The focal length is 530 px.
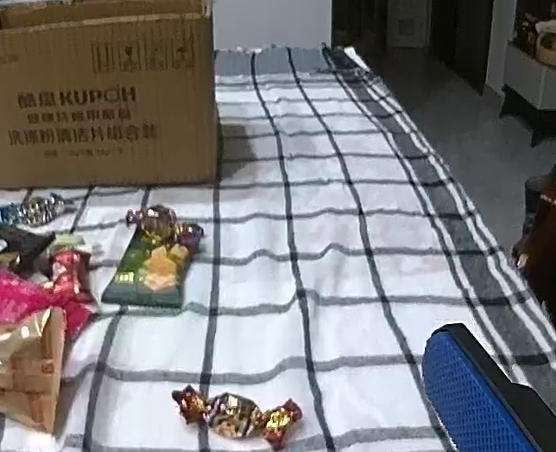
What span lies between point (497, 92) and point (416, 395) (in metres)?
2.726

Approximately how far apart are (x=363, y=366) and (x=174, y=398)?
10.6 centimetres

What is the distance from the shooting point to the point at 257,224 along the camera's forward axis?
414mm

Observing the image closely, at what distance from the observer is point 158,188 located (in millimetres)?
458

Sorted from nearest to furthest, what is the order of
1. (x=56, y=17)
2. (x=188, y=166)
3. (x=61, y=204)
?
(x=61, y=204) < (x=188, y=166) < (x=56, y=17)

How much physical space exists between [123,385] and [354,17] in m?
3.675

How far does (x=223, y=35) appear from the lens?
1566 millimetres

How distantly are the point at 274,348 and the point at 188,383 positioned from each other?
5.4 centimetres

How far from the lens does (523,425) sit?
78 millimetres

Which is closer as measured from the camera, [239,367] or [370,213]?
[239,367]

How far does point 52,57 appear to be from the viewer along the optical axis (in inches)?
14.97

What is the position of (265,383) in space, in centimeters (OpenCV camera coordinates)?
(-0.5, 8.6, 28.4)

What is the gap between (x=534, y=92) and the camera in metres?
2.191

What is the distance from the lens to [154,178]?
17.91 inches

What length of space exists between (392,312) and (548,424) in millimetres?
258

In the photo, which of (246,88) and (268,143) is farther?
(246,88)

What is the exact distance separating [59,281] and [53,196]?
0.388ft

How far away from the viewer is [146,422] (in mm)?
257

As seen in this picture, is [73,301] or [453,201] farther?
[453,201]

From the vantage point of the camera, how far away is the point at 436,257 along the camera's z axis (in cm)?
38.0

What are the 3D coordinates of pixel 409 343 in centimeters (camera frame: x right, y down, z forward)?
(8.0, 7.1, 31.0)

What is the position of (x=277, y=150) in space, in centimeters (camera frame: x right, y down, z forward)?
(0.0, -7.4, 52.6)

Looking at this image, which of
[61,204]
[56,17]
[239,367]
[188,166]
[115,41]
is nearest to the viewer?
[239,367]
